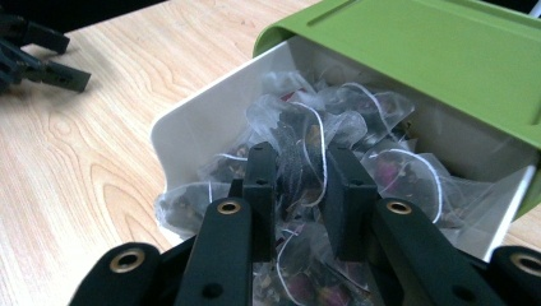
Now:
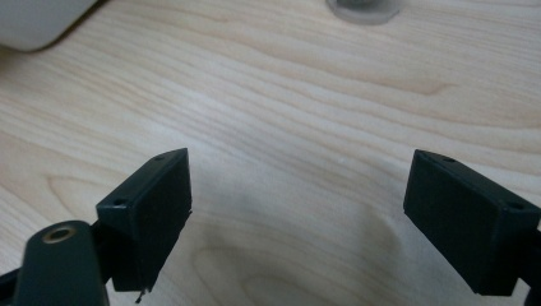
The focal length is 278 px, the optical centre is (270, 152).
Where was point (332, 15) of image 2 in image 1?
out of view
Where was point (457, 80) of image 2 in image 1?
out of view
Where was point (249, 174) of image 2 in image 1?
out of view
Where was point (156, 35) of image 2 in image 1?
out of view
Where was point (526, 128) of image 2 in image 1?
out of view
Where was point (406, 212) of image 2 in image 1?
on the gripper
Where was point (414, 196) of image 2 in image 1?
on the gripper
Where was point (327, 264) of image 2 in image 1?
out of view
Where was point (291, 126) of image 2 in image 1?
out of view
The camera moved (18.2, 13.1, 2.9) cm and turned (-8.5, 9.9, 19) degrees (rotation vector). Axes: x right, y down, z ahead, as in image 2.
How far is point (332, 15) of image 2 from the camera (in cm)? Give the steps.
Match in image 1: out of view, so can't triangulate
Depth: about 17.6 cm
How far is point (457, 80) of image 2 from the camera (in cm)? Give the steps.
Match in image 1: out of view, so can't triangulate
Depth: about 14.7 cm
